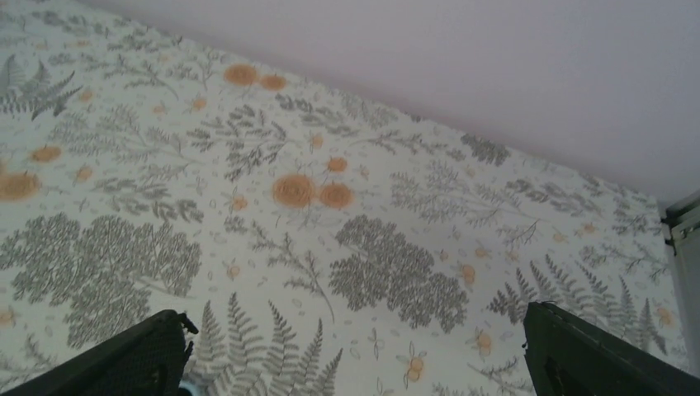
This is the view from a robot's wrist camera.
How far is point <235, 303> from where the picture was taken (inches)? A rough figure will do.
around 11 inches
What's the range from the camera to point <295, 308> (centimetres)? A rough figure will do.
around 28 centimetres
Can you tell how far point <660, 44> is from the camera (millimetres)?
around 288 millimetres
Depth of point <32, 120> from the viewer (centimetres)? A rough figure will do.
around 35 centimetres
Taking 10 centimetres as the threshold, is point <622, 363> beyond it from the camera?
no
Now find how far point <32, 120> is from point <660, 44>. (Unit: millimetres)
around 576 millimetres
